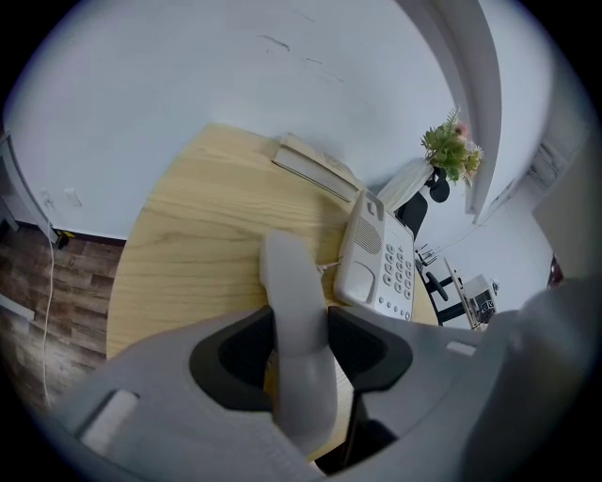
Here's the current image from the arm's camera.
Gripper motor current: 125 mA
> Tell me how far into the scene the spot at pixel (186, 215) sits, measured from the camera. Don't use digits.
thirteen centimetres
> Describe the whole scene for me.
A gripper is holding a pale telephone handset above a light wooden table, with the phone's base and a book nearby. Flowers stand beyond the phone, and more furniture is visible in the background. The walls are white and the floor at the left looks like dark wood.
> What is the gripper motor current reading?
125 mA
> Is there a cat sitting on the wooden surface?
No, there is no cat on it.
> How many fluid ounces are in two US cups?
Two US cups equal 16 US fluid ounces.
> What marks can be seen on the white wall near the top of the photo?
A few short dark scuffs or scratches
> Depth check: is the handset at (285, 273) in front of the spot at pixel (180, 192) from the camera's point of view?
yes
